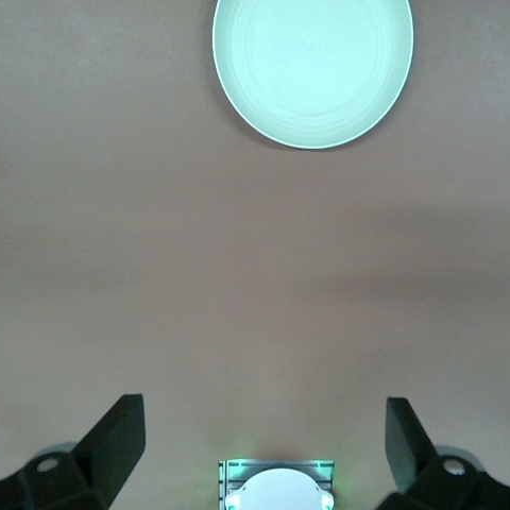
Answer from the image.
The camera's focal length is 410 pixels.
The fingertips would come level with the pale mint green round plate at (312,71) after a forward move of 35.3 cm.
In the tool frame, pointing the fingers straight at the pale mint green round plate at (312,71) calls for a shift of 3.4 cm to the right and 24.0 cm up.
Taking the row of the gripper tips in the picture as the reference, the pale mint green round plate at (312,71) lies above it.
